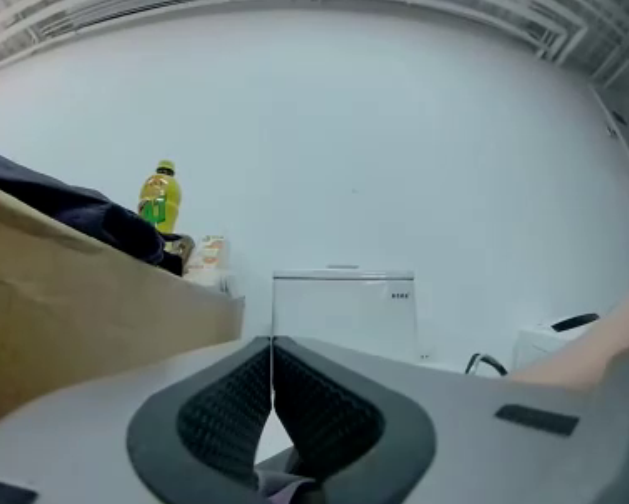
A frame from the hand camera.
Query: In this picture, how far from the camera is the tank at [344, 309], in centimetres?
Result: 60.0 cm, roughly.
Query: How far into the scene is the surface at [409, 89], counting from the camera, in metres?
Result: I'd estimate 1.100 m.
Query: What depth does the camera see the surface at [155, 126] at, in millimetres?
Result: Roughly 899 mm.
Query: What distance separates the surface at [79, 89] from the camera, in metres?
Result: The surface at [79, 89] sits about 0.908 m away.
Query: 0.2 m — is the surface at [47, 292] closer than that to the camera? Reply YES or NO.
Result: YES
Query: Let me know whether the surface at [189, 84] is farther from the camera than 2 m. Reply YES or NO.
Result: NO
